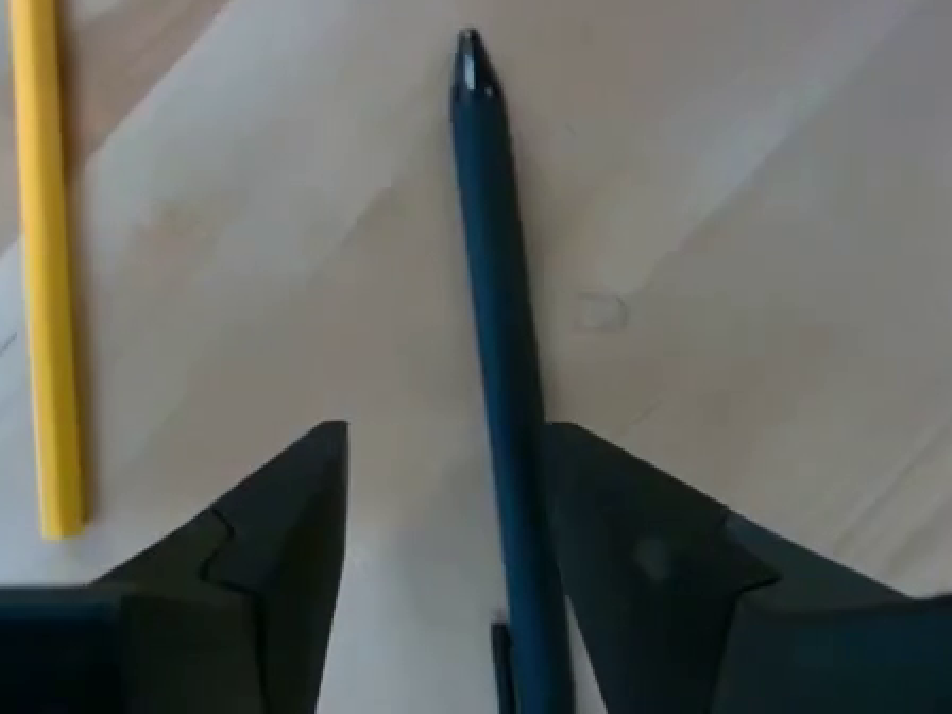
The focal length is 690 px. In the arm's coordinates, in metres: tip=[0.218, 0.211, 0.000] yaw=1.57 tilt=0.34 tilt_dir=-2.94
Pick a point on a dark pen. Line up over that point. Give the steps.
Dark pen: pixel (496, 268)
Spot straight below the gripper: (458, 444)
Offset right in the picture: about 0.007 m
Offset up in the picture: about 0.031 m
Picture right, in the arm's axes = (cos(yaw), sin(yaw)) = (cos(1.57), sin(1.57)) = (0.001, 1.000)
Picture up, in the arm's axes = (-sin(yaw), cos(yaw)) = (-1.000, 0.001)
Move = offset right * picture right + offset up * picture up = 0.007 * (0.001, 1.000) + 0.031 * (-1.000, 0.001) = (-0.031, 0.007) m
Target = tip + move = (0.218, 0.211) + (-0.031, 0.007) = (0.187, 0.218) m
Length of the move = sqrt((-0.031)^2 + 0.007^2) = 0.032 m
Already lined up (within 0.02 m)? 0.032 >= 0.02, so no
